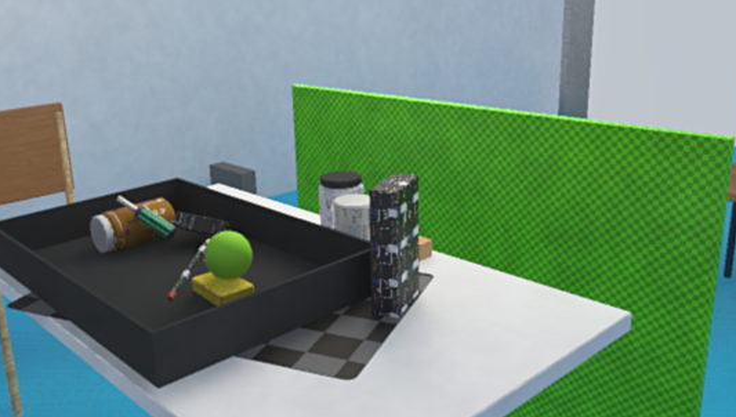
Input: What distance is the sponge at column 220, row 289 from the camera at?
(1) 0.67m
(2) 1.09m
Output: 2
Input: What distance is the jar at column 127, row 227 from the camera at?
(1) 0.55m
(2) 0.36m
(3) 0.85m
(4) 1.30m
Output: 4
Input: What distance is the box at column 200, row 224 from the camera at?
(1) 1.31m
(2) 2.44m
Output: 1
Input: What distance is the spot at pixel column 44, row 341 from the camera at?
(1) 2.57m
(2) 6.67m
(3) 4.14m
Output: 1
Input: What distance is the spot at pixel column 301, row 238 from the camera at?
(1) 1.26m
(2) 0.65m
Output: 1
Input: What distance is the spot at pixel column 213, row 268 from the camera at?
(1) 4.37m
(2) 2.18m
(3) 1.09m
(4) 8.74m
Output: 3
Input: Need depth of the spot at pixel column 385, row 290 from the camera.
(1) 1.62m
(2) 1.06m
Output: 2
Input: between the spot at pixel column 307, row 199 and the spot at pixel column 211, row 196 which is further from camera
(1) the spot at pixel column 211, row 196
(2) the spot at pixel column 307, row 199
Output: 2
